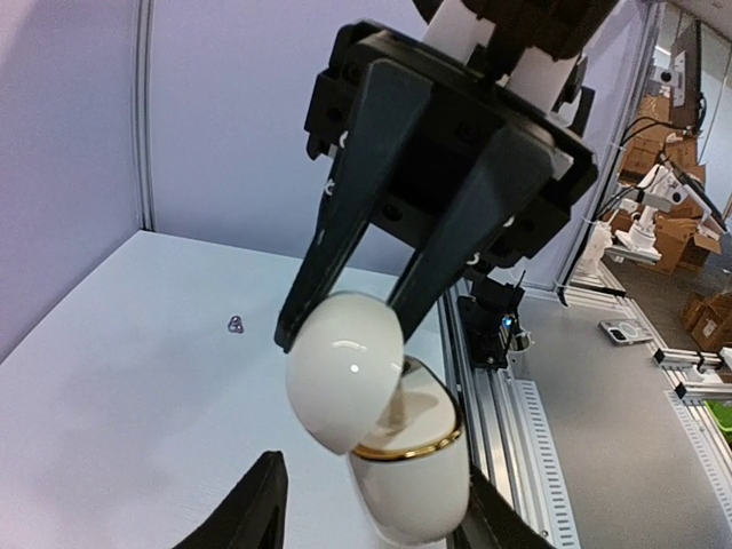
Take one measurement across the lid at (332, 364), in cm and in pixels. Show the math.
True size ≈ 1.9 cm
Edges: (292, 344), (392, 394)
Apparent size = √((392 − 292)² + (394 − 344)²) = 112 px
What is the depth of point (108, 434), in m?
0.395
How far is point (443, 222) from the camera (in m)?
0.093
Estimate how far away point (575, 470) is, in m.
0.455
